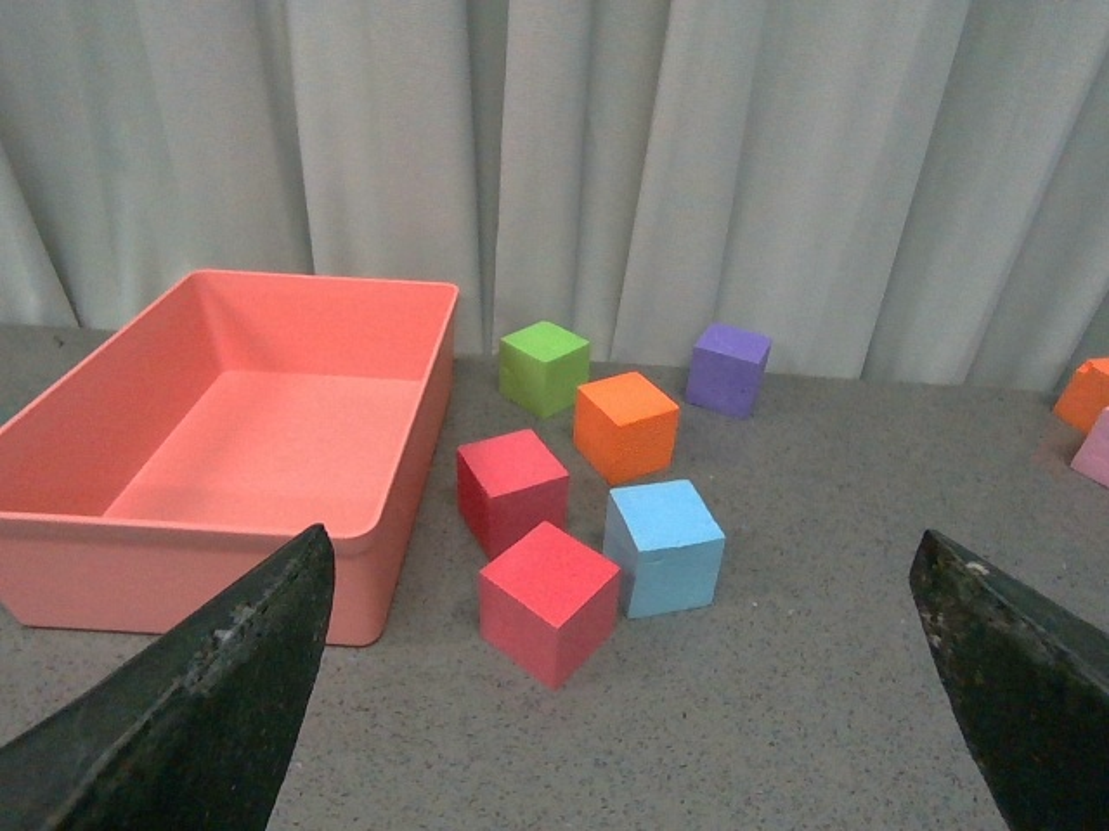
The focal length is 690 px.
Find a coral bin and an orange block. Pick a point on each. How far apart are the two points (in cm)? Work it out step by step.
Coral bin: at (408, 442), depth ≈ 43.3 cm
Orange block: at (626, 425), depth ≈ 52.9 cm
Offset across the image ≈ 14.7 cm
Depth offset = 52.9 - 43.3 = 9.6 cm
Total distance = √(offset across the image² + depth offset²) = √(14.7² + 9.6²) = 17.6 cm
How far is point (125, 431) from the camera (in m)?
0.521
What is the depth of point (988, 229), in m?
0.636
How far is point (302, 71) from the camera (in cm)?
59.1
